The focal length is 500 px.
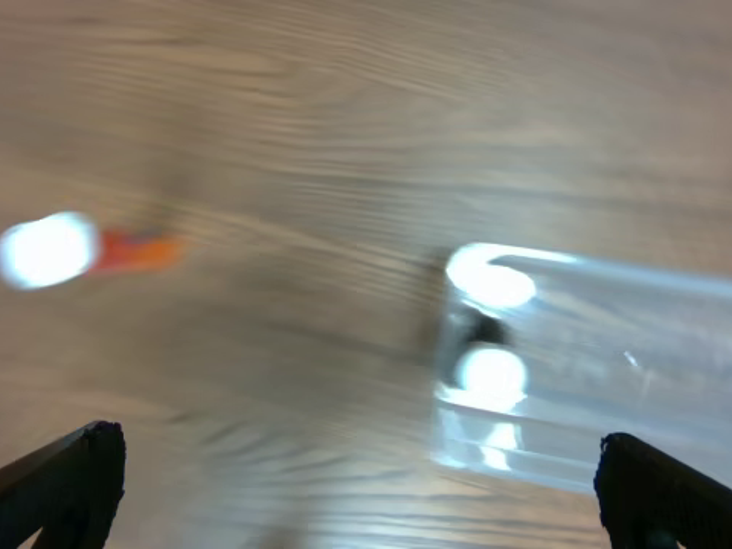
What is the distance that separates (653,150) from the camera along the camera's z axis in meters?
0.37

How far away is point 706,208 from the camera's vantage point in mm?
368

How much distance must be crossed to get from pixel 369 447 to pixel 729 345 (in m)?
0.28

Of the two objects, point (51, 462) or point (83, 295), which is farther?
point (83, 295)

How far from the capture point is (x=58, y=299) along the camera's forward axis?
38.7cm

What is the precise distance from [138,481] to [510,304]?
32.5 cm

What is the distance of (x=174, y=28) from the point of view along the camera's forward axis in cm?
37.6

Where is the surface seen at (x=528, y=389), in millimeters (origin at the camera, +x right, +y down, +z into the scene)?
(123, 88, 377)

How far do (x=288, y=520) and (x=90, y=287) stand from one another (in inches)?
9.51

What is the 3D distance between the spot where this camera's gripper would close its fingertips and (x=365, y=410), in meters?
0.30

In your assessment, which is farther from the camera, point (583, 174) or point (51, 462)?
point (583, 174)

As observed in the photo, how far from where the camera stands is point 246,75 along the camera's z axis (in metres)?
0.38

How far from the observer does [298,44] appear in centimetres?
37.3

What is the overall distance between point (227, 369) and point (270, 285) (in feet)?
0.24

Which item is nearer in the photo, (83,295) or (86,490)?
(86,490)

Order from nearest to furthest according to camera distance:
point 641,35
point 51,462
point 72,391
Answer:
point 51,462
point 641,35
point 72,391

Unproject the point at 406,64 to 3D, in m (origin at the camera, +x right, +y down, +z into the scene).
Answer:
(0.030, -0.157, 0.371)

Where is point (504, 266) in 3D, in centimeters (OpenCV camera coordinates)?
(10.4, -0.6, 37.4)

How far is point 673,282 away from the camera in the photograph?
0.37 m

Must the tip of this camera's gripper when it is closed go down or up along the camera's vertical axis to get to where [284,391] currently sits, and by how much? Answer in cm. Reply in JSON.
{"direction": "down", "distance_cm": 5.7}

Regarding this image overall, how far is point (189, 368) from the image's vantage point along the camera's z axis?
386 mm

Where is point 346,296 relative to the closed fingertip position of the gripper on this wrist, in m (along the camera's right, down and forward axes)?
(-0.012, -0.017, 0.284)

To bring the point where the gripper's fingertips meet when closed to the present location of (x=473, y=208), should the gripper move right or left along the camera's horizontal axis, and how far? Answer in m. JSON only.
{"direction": "right", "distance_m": 0.083}

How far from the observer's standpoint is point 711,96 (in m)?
0.36

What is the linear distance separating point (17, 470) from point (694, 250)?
42.3 cm

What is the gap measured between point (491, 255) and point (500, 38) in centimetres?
16.1

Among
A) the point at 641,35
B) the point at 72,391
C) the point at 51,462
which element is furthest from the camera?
the point at 72,391
